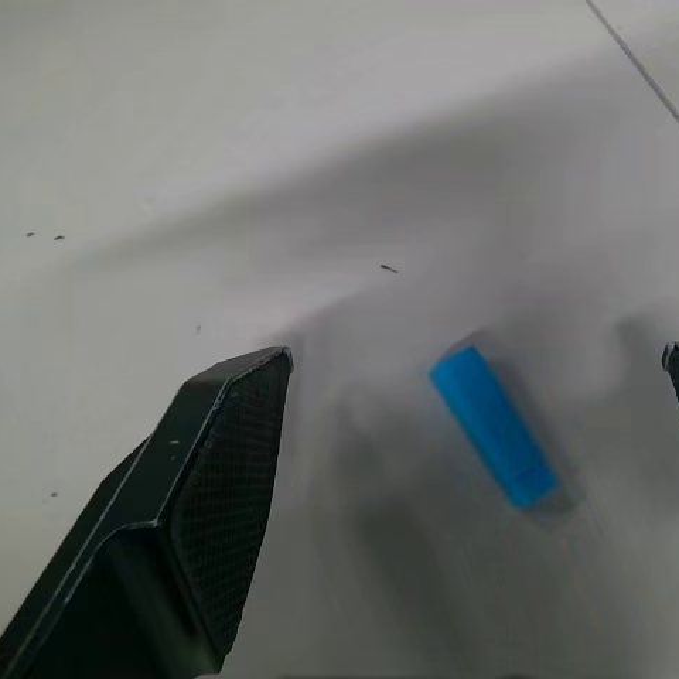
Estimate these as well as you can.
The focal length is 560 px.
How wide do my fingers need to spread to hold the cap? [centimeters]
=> 1.1
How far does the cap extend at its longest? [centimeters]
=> 3.4
